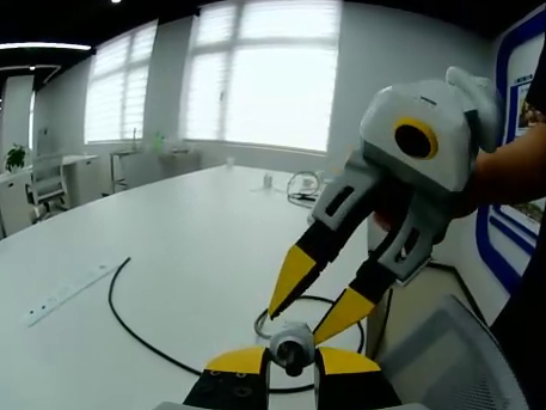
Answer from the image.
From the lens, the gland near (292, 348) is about 0.105 m away.
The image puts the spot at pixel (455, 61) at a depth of 1.614 m.
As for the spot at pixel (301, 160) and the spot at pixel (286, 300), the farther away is the spot at pixel (301, 160).
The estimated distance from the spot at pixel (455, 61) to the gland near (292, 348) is 2.679 m.
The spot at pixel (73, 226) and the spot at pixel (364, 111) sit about 2.268 m from each other.
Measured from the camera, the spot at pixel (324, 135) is 2.321 m away.
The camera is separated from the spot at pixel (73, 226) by 0.711 m.
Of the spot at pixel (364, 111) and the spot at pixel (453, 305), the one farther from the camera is the spot at pixel (364, 111).
